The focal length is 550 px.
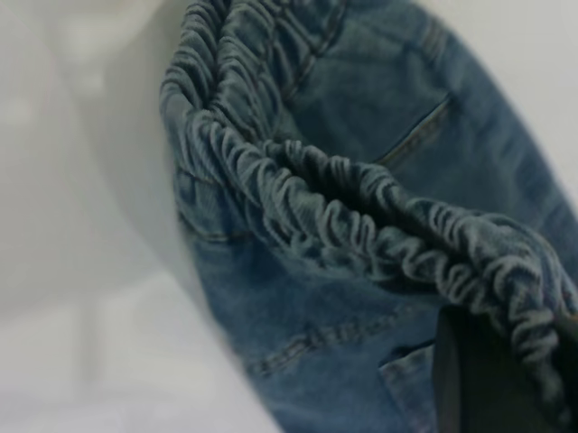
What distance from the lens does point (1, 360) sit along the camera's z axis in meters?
0.282

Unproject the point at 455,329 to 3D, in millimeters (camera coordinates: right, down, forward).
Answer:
(33, 22, 114)

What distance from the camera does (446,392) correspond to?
4.57 inches

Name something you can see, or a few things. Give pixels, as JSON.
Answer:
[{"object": "waistband", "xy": [362, 226]}]

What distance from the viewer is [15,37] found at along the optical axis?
0.254 m

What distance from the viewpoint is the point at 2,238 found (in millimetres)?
265

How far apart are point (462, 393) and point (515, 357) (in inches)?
1.08

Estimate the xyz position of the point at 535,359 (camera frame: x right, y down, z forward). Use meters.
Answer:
(0.046, 0.027, 0.108)

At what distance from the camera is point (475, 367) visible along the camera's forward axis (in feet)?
0.324

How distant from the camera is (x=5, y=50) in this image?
252 millimetres

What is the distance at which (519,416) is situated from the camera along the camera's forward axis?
85mm

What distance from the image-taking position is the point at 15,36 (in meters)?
0.254
